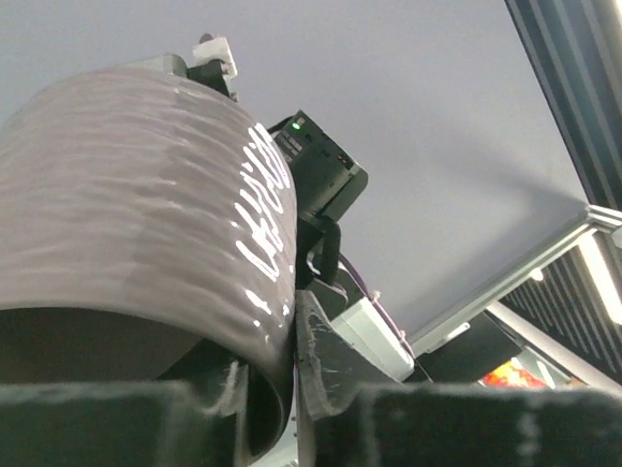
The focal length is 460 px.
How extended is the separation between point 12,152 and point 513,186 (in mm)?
901

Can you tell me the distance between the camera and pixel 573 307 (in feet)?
14.653

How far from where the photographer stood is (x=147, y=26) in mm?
657

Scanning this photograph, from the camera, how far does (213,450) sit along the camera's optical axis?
0.136ft

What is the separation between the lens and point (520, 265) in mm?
919

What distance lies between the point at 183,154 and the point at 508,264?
3.054 ft

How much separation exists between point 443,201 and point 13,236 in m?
0.830

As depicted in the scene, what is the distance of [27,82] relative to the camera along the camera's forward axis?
2.086 ft

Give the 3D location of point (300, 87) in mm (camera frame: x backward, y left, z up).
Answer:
(-737, 17, 231)

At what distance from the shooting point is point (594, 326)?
4348mm

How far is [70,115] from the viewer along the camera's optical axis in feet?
0.358

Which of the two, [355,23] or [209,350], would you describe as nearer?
[209,350]

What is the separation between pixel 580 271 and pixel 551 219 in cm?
370.9

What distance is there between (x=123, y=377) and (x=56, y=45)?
0.649 metres

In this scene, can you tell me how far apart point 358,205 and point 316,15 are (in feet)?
1.029

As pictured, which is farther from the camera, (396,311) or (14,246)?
(396,311)

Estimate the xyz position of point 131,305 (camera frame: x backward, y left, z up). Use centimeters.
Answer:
(-8.0, 3.2, -1.3)

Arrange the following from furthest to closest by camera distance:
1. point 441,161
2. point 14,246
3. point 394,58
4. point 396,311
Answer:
point 396,311
point 441,161
point 394,58
point 14,246

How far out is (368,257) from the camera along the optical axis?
2.800 feet

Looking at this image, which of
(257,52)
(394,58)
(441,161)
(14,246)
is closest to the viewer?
(14,246)

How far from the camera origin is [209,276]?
3.66 inches

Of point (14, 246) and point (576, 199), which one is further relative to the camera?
point (576, 199)

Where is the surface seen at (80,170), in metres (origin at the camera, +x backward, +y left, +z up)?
(-0.096, 0.049, 0.014)
